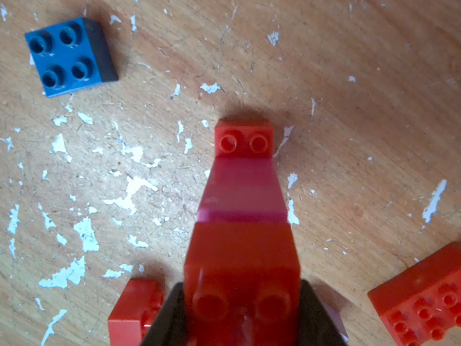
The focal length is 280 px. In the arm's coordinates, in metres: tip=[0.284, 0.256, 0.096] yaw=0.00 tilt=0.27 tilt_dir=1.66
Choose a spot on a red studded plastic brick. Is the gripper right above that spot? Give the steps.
Red studded plastic brick: at (242, 273)
Going straight down, the gripper lands at: (243, 297)
Offset right in the picture ≈ 0.000 m
Offset up in the picture ≈ 0.024 m
Picture right, in the arm's axes = (cos(yaw), sin(yaw)) = (cos(0.00), sin(0.00)) = (1.000, 0.000)
Picture up, in the arm's axes = (-sin(yaw), cos(yaw)) = (0.000, 1.000)
Move = offset right · picture right + offset up · picture up = 0.000 · (1.000, 0.000) + 0.024 · (0.000, 1.000) = (0.000, 0.024) m
Goal = tip + move = (0.284, 0.256) + (0.000, 0.024) = (0.284, 0.280) m
Length of the move = √(0.000² + 0.024²) = 0.024 m
Lined up (within 0.02 m)? 0.024 ≥ 0.02, so no
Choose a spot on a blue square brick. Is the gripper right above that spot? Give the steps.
Blue square brick: at (69, 55)
Going straight down, the gripper lands at: (243, 297)
Offset right in the picture ≈ -0.091 m
Offset up in the picture ≈ 0.077 m
Picture right, in the arm's axes = (cos(yaw), sin(yaw)) = (cos(0.00), sin(0.00)) = (1.000, 0.000)
Picture up, in the arm's axes = (-sin(yaw), cos(yaw)) = (0.000, 1.000)
Move = offset right · picture right + offset up · picture up = -0.091 · (1.000, 0.000) + 0.077 · (0.000, 1.000) = (-0.091, 0.077) m
Goal = tip + move = (0.284, 0.256) + (-0.091, 0.077) = (0.193, 0.333) m
Length of the move = √((-0.091)² + 0.077²) = 0.119 m
Lined up (within 0.02 m)? 0.119 ≥ 0.02, so no
